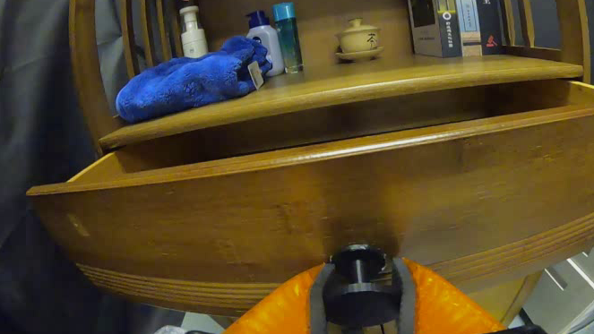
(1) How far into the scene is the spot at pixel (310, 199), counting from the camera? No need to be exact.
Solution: 13 cm.
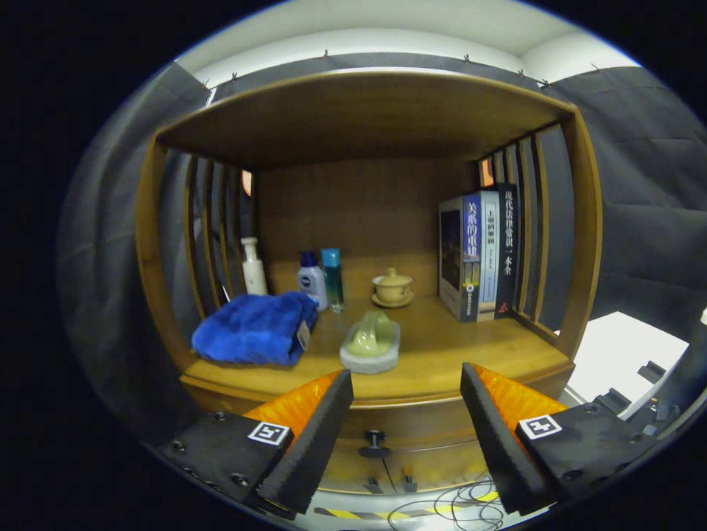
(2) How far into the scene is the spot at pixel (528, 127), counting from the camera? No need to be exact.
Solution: 24 cm.
